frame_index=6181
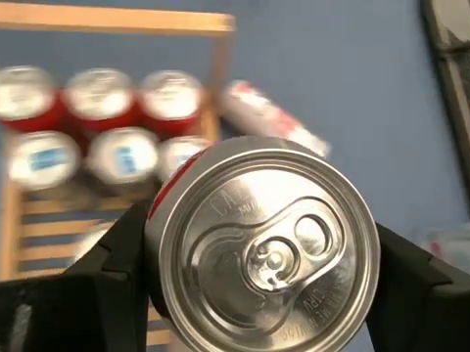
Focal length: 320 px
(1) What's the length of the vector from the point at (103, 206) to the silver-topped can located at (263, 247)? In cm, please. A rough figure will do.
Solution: It's about 36 centimeters.
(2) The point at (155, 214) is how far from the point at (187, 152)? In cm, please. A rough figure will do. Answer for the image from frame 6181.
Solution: The distance is about 21 centimeters.
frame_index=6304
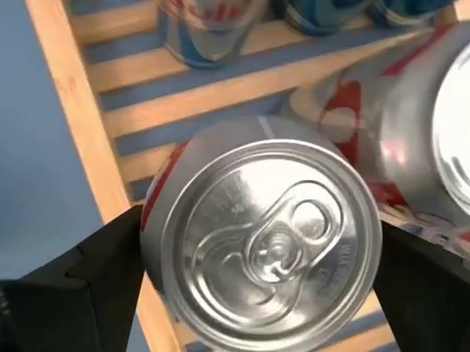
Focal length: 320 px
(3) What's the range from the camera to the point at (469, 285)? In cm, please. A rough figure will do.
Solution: Roughly 6 centimeters.
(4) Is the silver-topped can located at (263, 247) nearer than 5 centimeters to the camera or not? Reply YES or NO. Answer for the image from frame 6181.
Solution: NO
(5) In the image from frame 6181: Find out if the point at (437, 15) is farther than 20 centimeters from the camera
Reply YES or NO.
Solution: YES
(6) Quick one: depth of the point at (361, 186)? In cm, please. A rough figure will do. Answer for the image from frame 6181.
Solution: 46 centimeters or so.
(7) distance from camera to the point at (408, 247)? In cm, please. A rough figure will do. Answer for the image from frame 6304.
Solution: The point at (408, 247) sits about 7 centimeters away.
